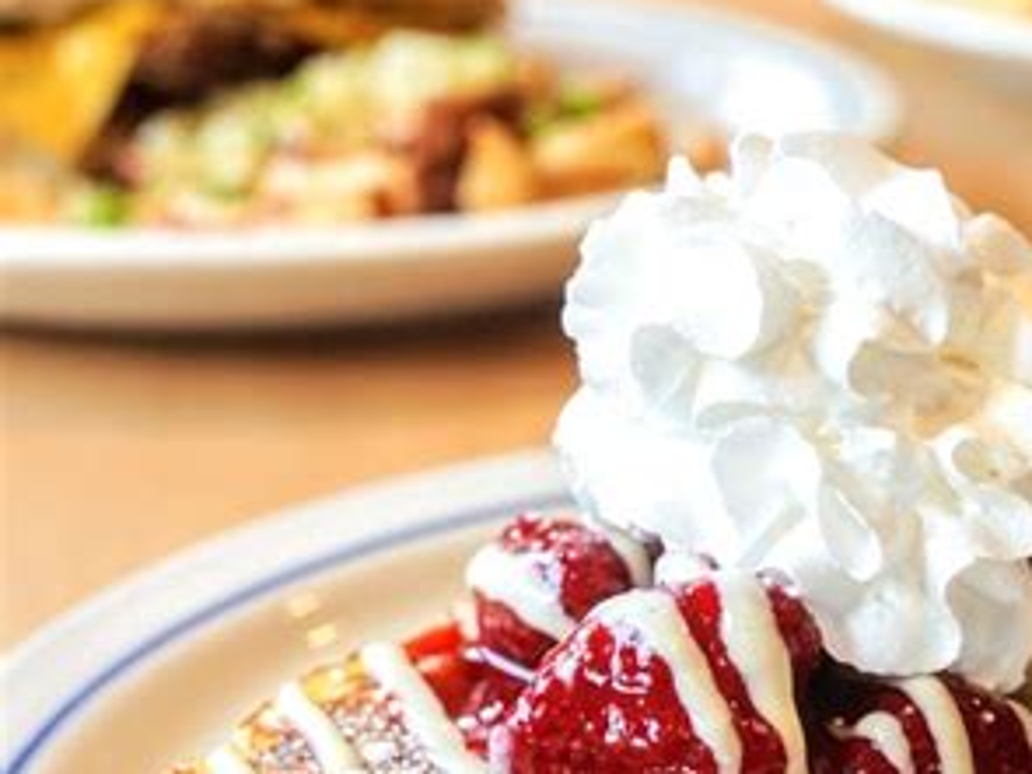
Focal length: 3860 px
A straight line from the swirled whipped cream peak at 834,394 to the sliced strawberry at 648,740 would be 5 centimetres long.
